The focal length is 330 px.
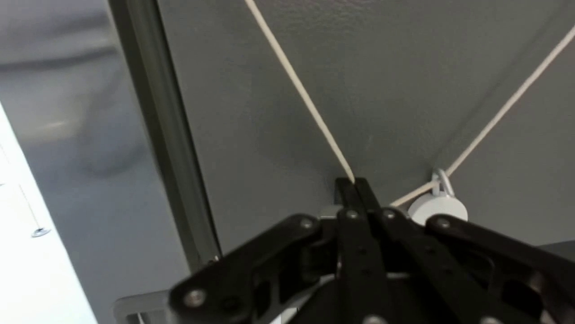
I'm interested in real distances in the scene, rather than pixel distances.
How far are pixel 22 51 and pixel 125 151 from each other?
0.196 ft

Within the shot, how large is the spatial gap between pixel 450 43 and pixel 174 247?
178 mm

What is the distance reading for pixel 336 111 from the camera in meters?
0.166

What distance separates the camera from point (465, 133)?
0.173m

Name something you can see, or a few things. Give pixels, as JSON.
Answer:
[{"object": "white hook", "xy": [438, 209]}, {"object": "string", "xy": [309, 101]}]

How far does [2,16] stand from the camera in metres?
0.141

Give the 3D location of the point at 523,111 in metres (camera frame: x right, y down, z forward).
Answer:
(0.120, -0.026, 0.170)

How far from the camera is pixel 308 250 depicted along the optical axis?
11.9 centimetres

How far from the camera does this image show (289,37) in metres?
0.152

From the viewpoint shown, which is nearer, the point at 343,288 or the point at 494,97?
the point at 343,288

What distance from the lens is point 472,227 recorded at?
117 millimetres

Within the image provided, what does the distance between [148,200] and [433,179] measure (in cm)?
15.5

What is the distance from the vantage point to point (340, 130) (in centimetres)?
17.0

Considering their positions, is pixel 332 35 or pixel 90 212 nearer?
pixel 332 35

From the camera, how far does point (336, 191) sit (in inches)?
6.45

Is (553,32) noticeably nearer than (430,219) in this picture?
No

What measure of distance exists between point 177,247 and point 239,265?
0.104 meters

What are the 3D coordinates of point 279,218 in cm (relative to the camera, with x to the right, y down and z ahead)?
(-0.6, 3.2, 18.8)
